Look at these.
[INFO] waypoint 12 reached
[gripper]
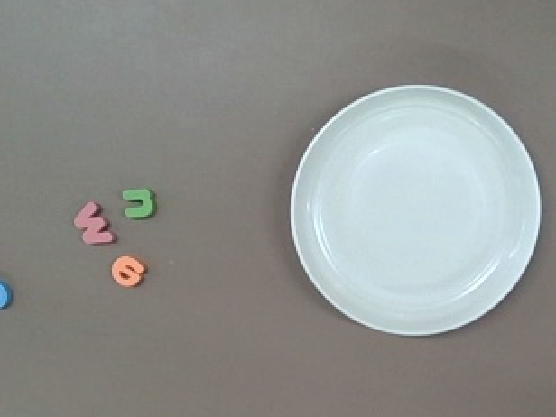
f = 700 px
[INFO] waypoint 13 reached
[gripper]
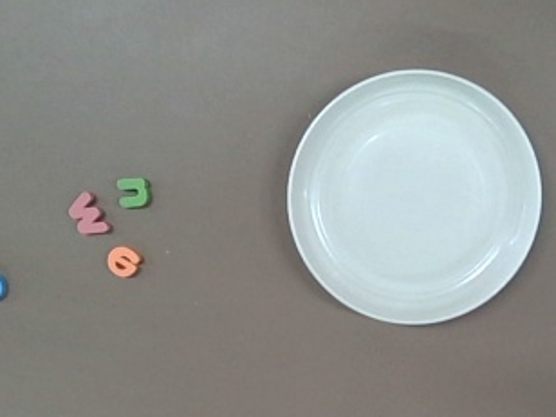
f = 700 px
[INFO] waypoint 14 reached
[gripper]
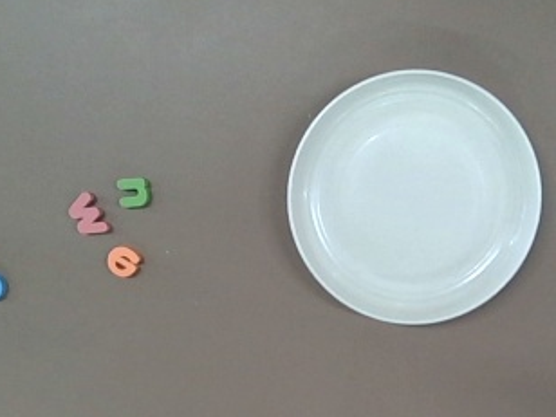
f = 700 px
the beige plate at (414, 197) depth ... 566 millimetres.
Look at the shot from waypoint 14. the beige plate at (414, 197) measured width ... 200 millimetres.
